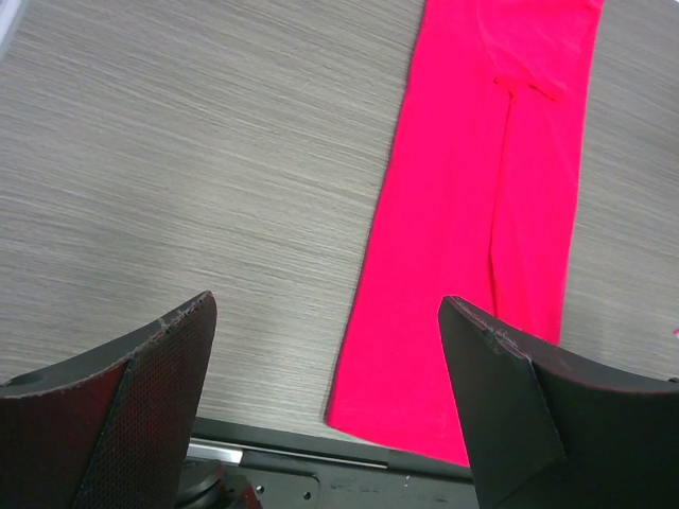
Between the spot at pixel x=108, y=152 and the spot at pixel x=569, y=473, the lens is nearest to the spot at pixel x=569, y=473.
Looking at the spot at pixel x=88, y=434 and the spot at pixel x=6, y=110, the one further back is the spot at pixel x=6, y=110.
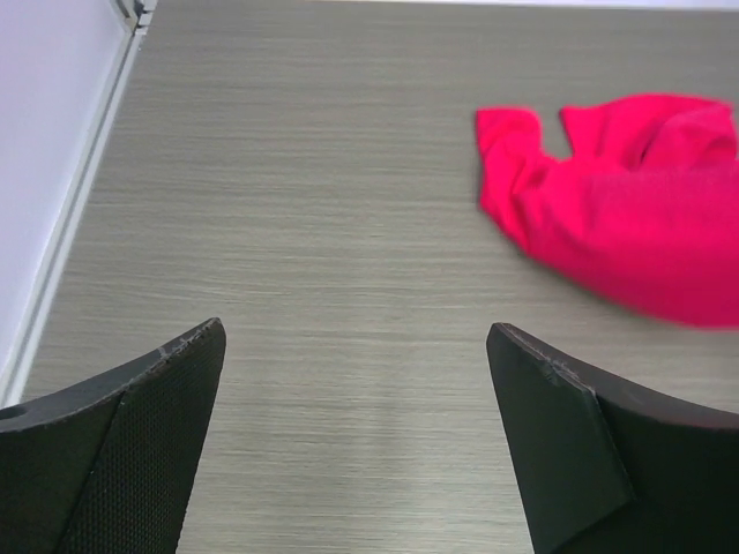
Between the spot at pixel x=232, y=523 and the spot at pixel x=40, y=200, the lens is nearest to the spot at pixel x=232, y=523.
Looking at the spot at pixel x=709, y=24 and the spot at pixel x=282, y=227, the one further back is the spot at pixel x=709, y=24.
